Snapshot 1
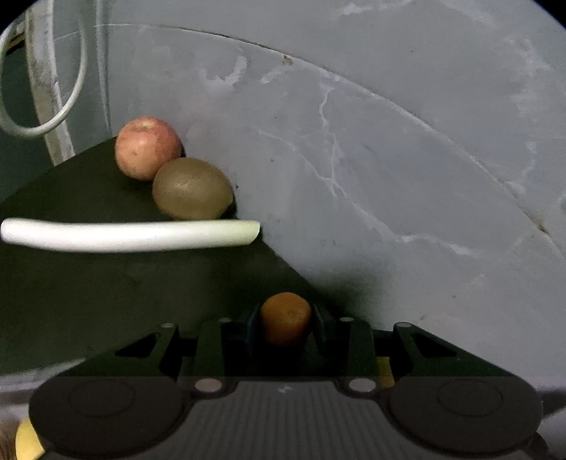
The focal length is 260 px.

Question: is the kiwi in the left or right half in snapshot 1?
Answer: left

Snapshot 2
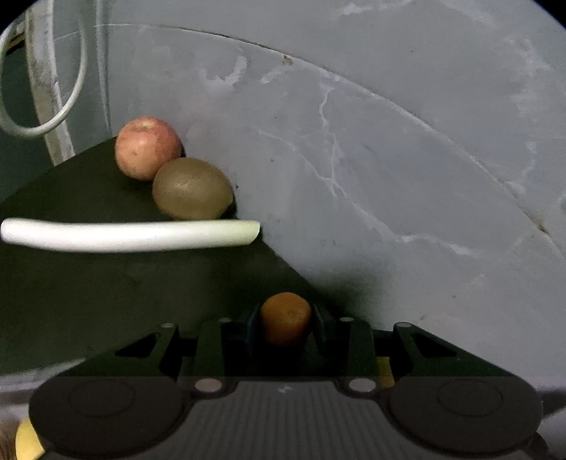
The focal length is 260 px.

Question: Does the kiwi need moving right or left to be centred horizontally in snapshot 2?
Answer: right

